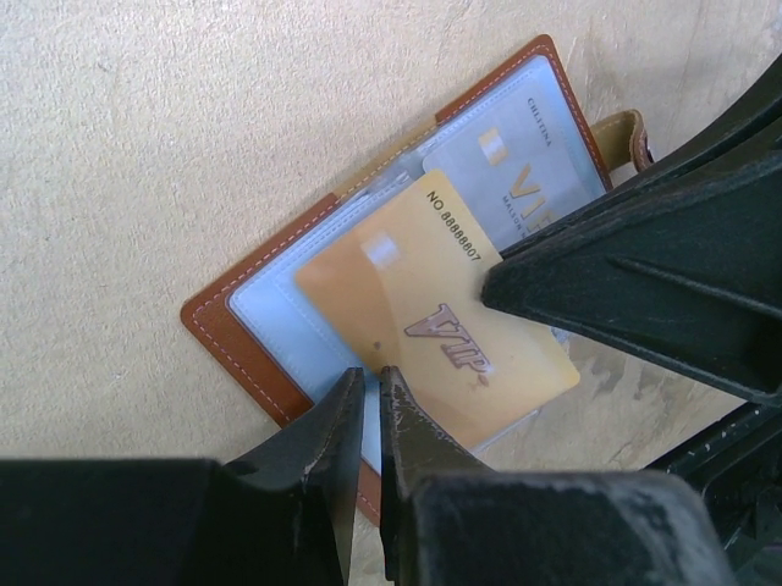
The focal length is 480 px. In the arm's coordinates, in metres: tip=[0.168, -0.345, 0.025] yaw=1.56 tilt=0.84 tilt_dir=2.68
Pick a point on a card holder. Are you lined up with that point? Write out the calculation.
Card holder: at (251, 318)
Spot straight below the gripper: (355, 367)
Error right in the picture ≈ -0.034 m
Error up in the picture ≈ 0.020 m
Picture right, in the arm's axes = (cos(yaw), sin(yaw)) = (cos(1.56), sin(1.56)) = (0.011, 1.000)
Picture up, in the arm's axes = (-sin(yaw), cos(yaw)) = (-1.000, 0.011)
Move = error right × picture right + error up × picture up = -0.034 × (0.011, 1.000) + 0.020 × (-1.000, 0.011) = (-0.020, -0.034) m
New position = tip + move = (0.168, -0.345) + (-0.020, -0.034) = (0.148, -0.379) m
Distance to move = √((-0.020)² + (-0.034)²) = 0.039 m
Lined up (within 0.02 m)? 0.039 ≥ 0.02, so no
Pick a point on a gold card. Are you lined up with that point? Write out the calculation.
Gold card: at (395, 286)
Spot straight below the gripper: (355, 367)
Error right in the picture ≈ 0.006 m
Error up in the picture ≈ 0.028 m
Picture right, in the arm's axes = (cos(yaw), sin(yaw)) = (cos(1.56), sin(1.56)) = (0.011, 1.000)
Picture up, in the arm's axes = (-sin(yaw), cos(yaw)) = (-1.000, 0.011)
Move = error right × picture right + error up × picture up = 0.006 × (0.011, 1.000) + 0.028 × (-1.000, 0.011) = (-0.028, 0.006) m
New position = tip + move = (0.168, -0.345) + (-0.028, 0.006) = (0.140, -0.339) m
Distance to move = √((-0.028)² + 0.006²) = 0.029 m
Lined up (within 0.02 m)? 0.029 ≥ 0.02, so no
